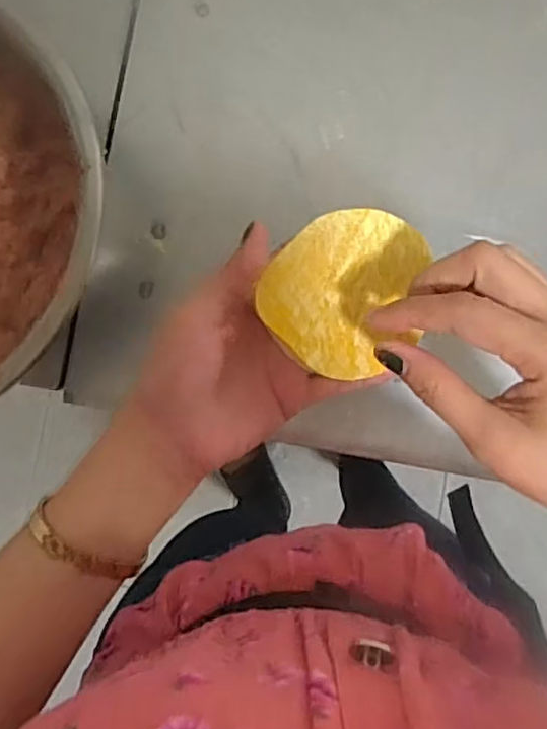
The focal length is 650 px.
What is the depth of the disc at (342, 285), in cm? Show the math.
Edge pixels: (382, 210), (308, 372)
True size ≈ 8.8 cm
Size in the image = √((382 - 308)² + (372 - 210)²) = 178 px
Distance from the camera = focal length × true size / size in the image = 650 × 8.8 / 178 = 32.1 cm
